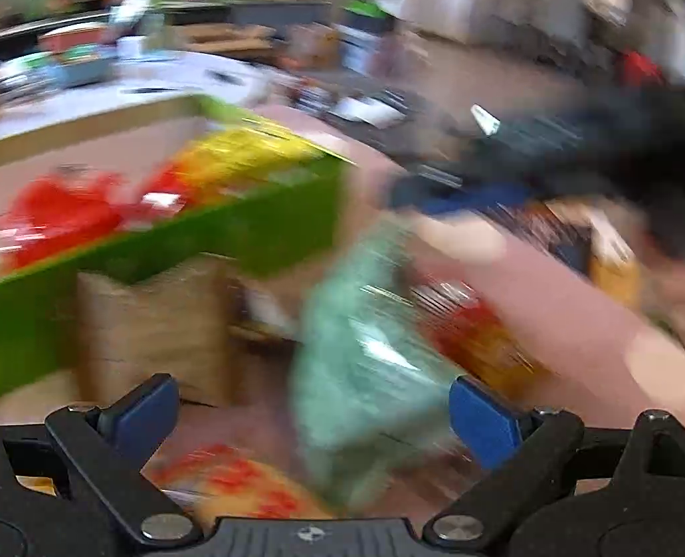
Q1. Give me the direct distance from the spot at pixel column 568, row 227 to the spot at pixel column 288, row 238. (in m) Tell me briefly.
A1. Straight line: 0.367 metres.

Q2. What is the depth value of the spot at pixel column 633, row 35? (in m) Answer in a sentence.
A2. The depth is 4.017 metres.

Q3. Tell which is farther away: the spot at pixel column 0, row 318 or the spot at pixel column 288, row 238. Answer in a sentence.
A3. It would be the spot at pixel column 288, row 238.

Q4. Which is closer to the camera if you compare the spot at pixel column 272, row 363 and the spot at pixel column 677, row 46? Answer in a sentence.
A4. It's the spot at pixel column 272, row 363.

